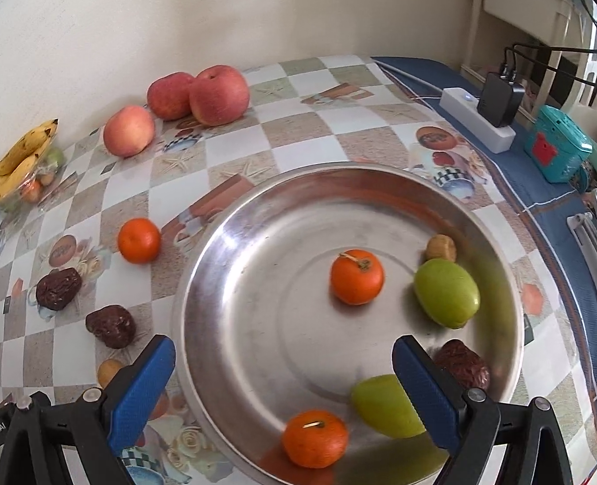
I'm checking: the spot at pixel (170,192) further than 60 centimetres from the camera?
No.

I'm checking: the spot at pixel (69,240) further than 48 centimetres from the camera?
No.

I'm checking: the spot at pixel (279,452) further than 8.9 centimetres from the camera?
Yes.

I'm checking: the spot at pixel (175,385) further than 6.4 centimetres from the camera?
Yes.

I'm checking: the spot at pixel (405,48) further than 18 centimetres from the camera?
Yes.

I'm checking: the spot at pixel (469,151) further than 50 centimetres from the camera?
No.

